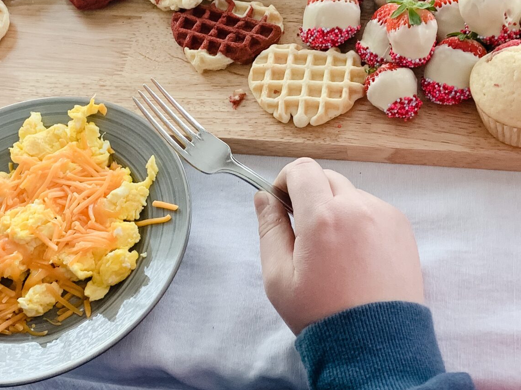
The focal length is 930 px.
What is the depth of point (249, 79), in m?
0.662
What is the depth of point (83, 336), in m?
0.538
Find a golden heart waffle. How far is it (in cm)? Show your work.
Position in the image: (306, 83)
Edges: (248, 82), (363, 85)
Span in the image = sqrt((363 - 248)**2 + (85 - 82)**2) = 115 px
Actual span ~ 8.0 cm
Depth = focal length * actual span / span in the image = 930 * 8.0 / 115 = 64.7 cm
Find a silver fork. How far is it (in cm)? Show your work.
Position in the image: (195, 139)
Edges: (137, 95), (289, 211)
Span in the image = sqrt((289 - 137)**2 + (211 - 95)**2) = 191 px
Actual span ~ 12.8 cm
Depth = focal length * actual span / span in the image = 930 * 12.8 / 191 = 62.3 cm
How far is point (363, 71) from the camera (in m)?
0.650
